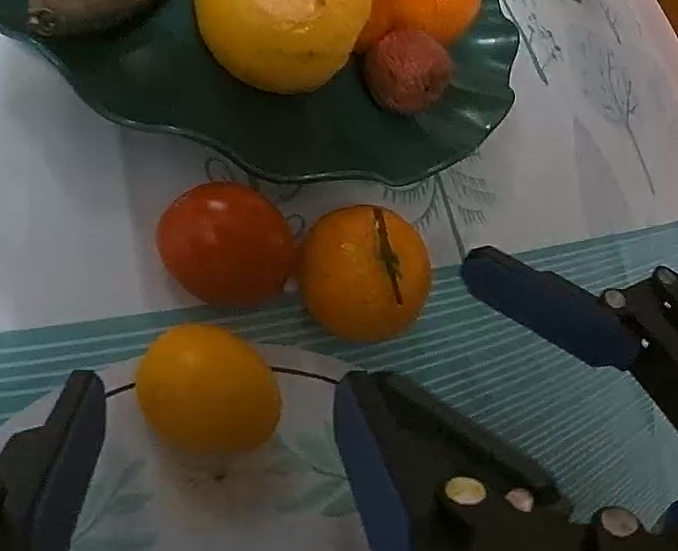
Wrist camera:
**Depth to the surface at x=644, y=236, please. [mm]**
Depth: 305mm.

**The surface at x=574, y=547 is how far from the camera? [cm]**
Around 7.8cm.

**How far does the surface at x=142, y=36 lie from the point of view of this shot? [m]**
Maybe 0.156m.

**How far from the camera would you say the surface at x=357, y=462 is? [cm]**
Roughly 10.5cm.

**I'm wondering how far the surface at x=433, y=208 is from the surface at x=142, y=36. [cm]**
I'd say 12.4cm.

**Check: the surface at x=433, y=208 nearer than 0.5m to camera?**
Yes

